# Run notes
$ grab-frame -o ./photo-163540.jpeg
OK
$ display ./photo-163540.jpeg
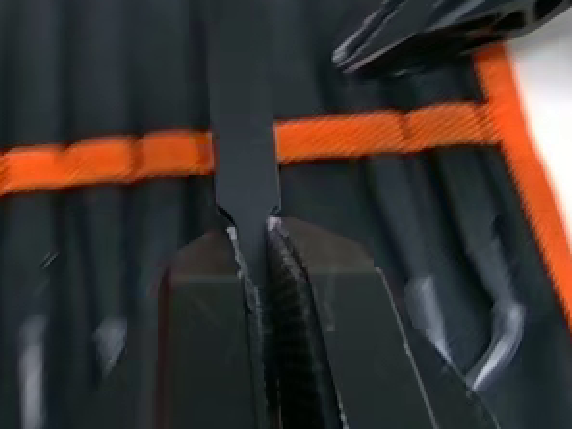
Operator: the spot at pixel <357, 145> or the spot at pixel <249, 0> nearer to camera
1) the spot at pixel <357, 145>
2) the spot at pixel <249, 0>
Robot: 2) the spot at pixel <249, 0>
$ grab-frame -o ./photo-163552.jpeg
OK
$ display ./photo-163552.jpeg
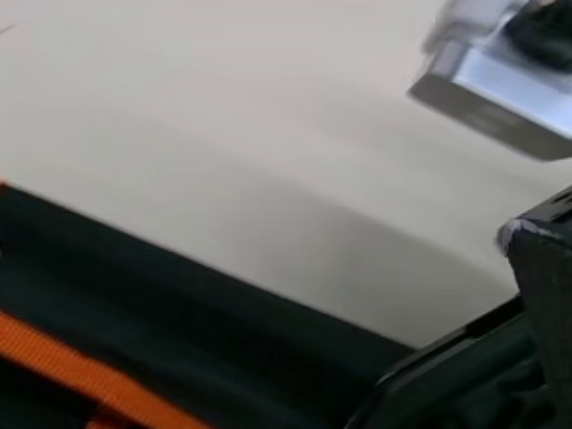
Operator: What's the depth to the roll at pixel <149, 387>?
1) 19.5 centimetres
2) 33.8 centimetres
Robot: 1) 19.5 centimetres
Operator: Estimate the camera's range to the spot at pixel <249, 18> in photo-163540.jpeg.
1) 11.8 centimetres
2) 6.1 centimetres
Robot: 1) 11.8 centimetres
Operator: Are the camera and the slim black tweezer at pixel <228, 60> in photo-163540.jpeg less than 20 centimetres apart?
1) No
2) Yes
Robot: 2) Yes
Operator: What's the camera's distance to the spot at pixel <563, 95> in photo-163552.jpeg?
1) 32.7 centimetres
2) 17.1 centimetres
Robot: 2) 17.1 centimetres
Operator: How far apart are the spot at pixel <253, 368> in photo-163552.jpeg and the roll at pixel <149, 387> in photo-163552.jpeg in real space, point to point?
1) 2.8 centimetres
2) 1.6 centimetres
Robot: 1) 2.8 centimetres
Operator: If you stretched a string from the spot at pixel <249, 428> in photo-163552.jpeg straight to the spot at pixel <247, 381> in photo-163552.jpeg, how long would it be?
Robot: 1.3 centimetres
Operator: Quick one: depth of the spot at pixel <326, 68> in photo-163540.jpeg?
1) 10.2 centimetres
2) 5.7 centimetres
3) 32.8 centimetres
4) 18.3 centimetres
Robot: 4) 18.3 centimetres
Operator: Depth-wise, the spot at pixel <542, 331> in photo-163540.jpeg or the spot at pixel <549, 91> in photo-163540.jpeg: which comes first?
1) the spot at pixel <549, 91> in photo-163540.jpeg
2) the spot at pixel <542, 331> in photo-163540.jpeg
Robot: 2) the spot at pixel <542, 331> in photo-163540.jpeg
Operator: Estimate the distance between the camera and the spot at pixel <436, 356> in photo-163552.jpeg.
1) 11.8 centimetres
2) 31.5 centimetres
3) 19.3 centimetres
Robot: 3) 19.3 centimetres
